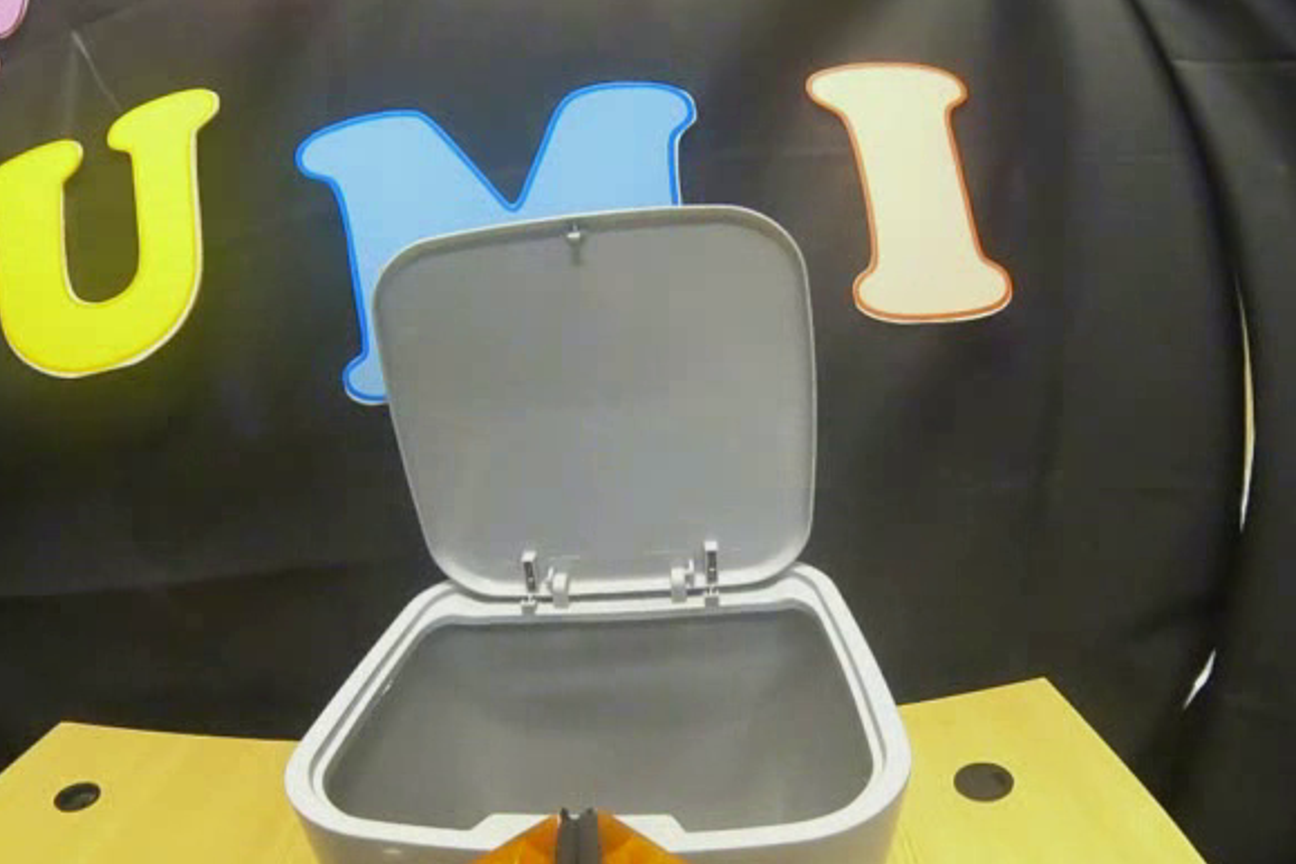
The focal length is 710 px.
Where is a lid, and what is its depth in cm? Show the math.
Position in the image: (592, 334)
Opposite edges: (391, 418), (813, 388)
Apparent size = √((813 - 391)² + (418 - 388)²) = 423 px
True size ≈ 20.3 cm
Depth = focal length · true size / apparent size = 710 · 20.3 / 423 = 34.1 cm
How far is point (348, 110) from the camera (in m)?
0.500
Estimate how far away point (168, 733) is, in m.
0.670
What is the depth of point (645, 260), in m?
0.294
